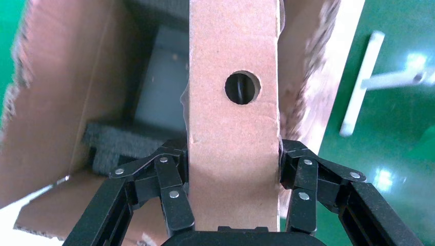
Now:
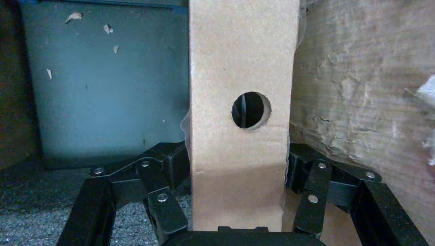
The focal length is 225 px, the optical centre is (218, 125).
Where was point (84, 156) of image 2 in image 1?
[157, 119]
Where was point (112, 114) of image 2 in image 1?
[180, 102]
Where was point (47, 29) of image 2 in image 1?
[166, 53]
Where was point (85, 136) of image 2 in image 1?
[162, 109]
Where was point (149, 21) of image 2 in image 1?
hidden
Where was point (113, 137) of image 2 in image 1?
[175, 114]
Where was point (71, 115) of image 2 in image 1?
[160, 96]
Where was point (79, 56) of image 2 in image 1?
[175, 69]
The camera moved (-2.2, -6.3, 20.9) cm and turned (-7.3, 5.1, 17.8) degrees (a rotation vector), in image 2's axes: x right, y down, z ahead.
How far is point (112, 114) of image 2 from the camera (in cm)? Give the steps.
In image 1: (180, 102)
Lens distortion: small
Without the rotation = (180, 102) rotated by (7.3, -5.1, -17.8) degrees = (148, 89)
Parallax in x = 148 − 112 = 36 px
Pixels from centre = 148 − 218 = -70 px
Depth = (focal length × move right − pixels from centre × move ahead) / parallax = (225 × (-2.2) − (-70) × 20.9) / 36 = (-495 − (-1463)) / 36 = 968 / 36 = 26.9 cm
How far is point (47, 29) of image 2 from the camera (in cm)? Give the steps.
In image 1: (166, 53)
Lens distortion: small
Without the rotation = (166, 53) rotated by (7.3, -5.1, -17.8) degrees = (116, 42)
Parallax in x = 116 − 47 = 69 px
Pixels from centre = 116 − 218 = -102 px
Depth = (focal length × move right − pixels from centre × move ahead) / parallax = (225 × (-2.2) − (-102) × 20.9) / 69 = (-495 − (-2131.8)) / 69 = 1636.8 / 69 = 23.7 cm
